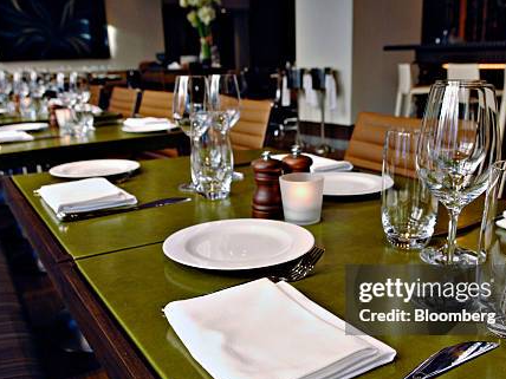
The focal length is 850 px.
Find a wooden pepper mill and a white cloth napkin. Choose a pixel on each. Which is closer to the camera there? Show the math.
Wooden pepper mill: pixel (267, 187), depth: about 113.0 cm
White cloth napkin: pixel (271, 342), depth: about 76.3 cm
Depths: 76.3 < 113.0
Closer: white cloth napkin
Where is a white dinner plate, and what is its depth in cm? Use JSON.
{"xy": [238, 244], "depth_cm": 100.8}
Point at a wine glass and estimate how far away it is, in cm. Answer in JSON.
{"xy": [456, 154], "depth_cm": 89.6}
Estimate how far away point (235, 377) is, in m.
0.71
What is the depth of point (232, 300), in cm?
83.8
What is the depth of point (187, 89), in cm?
146.6
